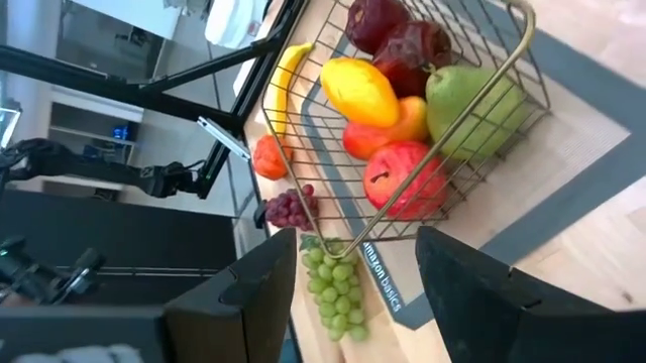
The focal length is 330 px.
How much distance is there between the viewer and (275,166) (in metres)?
0.568

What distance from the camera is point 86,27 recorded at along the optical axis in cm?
475.1

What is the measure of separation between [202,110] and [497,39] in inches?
24.43

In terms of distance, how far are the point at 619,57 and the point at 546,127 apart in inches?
2.51

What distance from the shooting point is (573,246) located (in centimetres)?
24.1

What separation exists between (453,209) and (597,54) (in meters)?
0.167

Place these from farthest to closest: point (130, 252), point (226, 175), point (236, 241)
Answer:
point (226, 175) → point (236, 241) → point (130, 252)

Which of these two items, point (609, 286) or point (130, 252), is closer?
point (609, 286)

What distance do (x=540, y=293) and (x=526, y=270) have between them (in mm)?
242

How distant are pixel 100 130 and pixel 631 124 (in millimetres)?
6502

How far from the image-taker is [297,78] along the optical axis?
626mm

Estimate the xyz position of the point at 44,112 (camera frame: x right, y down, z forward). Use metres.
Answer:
(-4.292, -1.095, 4.970)

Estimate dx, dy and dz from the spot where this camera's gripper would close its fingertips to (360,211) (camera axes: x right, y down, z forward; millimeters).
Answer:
(38, 18, 324)

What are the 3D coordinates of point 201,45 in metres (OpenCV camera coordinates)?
(-1.592, -1.790, 4.217)

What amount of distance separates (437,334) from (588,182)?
0.614 ft

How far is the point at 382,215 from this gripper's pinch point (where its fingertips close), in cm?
14.0

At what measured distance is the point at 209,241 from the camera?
2396 mm

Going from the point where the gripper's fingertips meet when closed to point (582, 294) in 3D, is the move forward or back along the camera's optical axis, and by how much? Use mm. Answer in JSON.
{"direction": "forward", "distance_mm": 123}

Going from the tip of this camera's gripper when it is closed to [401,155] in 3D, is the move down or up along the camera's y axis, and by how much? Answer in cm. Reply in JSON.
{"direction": "up", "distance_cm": 4.4}

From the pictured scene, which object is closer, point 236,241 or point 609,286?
point 609,286

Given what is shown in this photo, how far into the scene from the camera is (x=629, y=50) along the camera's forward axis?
0.768ft

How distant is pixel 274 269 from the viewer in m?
0.076

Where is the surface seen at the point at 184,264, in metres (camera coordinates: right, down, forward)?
(-0.918, 0.533, 2.136)

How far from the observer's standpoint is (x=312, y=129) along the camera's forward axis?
559 mm

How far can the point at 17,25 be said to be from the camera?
169.36 inches

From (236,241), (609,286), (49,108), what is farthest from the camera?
(49,108)

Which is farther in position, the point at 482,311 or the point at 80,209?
the point at 80,209
